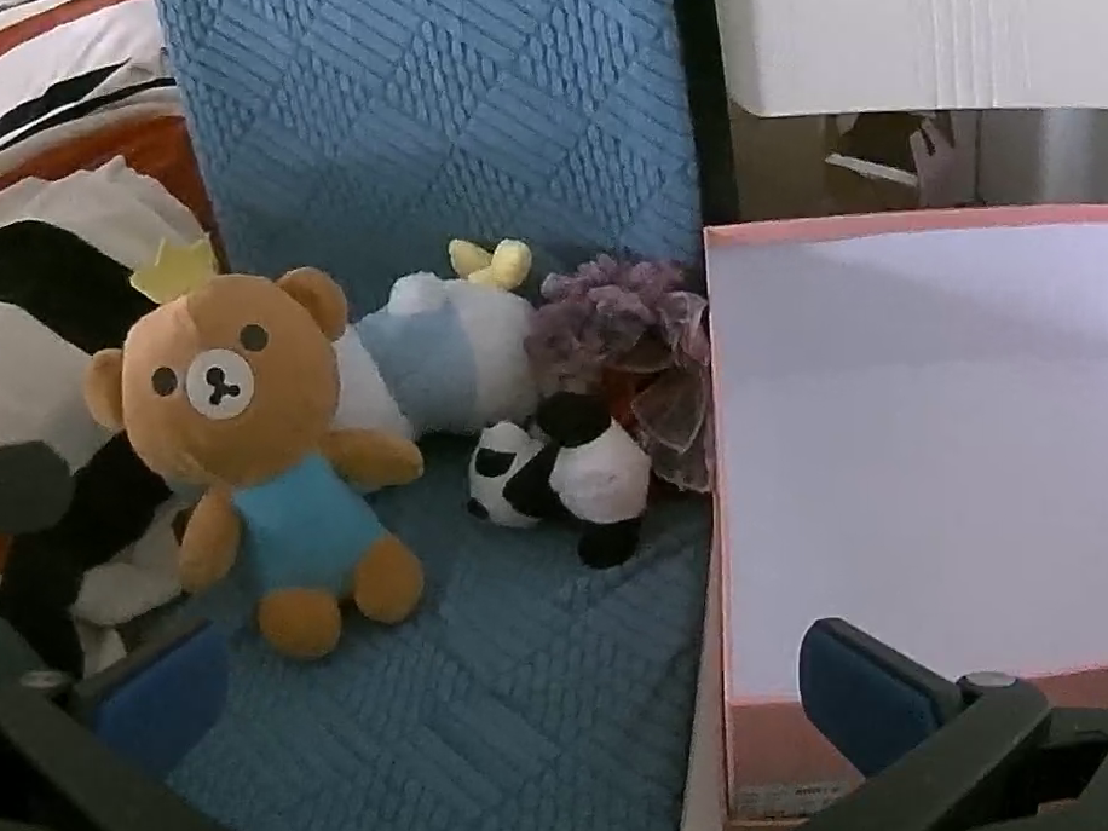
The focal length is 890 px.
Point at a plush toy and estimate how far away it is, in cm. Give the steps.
Location: (436, 361)
Edge pixels: (430, 272), (438, 431)
Apparent size = sqrt((438 - 430)^2 + (431 - 272)^2) = 159 px
Actual size: about 9.6 cm
Distance = focal length * actual size / apparent size = 890 * 9.6 / 159 = 53.7 cm
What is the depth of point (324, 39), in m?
0.49
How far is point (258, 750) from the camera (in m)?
0.43
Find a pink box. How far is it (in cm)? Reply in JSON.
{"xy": [1014, 437], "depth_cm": 49.0}
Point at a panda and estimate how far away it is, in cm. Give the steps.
Location: (576, 465)
Edge pixels: (482, 434), (645, 505)
Apparent size = sqrt((645 - 482)^2 + (505 - 434)^2) = 178 px
Actual size: about 10.2 cm
Distance = focal length * actual size / apparent size = 890 * 10.2 / 178 = 51.0 cm
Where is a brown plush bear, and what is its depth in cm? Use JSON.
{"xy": [220, 388], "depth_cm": 41.5}
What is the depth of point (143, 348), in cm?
41.5
